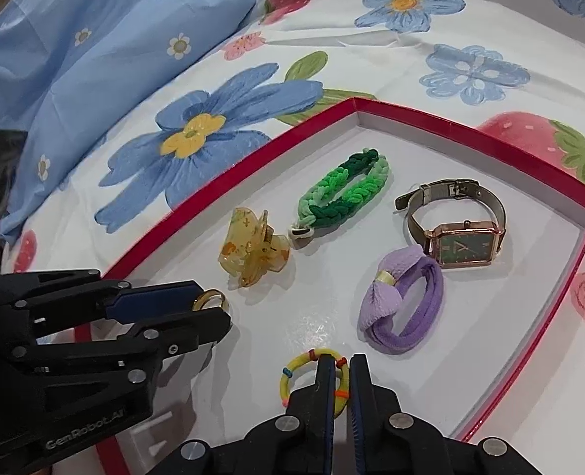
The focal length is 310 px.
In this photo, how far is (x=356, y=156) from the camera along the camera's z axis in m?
0.208

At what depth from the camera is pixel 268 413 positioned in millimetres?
121

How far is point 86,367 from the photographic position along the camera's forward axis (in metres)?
0.089

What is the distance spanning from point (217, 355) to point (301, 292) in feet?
0.186

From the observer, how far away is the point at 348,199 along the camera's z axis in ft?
0.601

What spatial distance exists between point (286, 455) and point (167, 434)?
0.103 m

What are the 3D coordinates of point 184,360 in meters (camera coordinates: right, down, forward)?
(-0.063, 0.066, 0.154)

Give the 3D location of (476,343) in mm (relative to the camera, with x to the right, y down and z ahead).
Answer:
(80, 45, 110)

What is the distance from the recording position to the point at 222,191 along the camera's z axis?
8.75 inches

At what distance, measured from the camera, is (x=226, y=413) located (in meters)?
0.127

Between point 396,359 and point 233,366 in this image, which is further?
point 233,366

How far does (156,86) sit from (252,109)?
0.295 m

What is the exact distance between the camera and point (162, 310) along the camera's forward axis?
0.517ft

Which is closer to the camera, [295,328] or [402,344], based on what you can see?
[402,344]

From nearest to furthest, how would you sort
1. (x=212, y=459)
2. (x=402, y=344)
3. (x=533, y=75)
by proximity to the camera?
(x=212, y=459)
(x=402, y=344)
(x=533, y=75)

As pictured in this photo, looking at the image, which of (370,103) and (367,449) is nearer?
(367,449)

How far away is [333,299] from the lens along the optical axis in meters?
0.151

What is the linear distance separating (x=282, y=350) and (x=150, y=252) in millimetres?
127

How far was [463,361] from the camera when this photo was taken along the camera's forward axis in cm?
10.7

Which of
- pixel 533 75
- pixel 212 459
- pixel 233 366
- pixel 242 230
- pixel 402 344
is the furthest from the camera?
pixel 533 75

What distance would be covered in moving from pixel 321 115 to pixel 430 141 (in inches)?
3.58

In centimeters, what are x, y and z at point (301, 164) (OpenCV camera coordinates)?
(0.6, -5.7, 23.5)

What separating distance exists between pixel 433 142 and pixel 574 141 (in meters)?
0.117
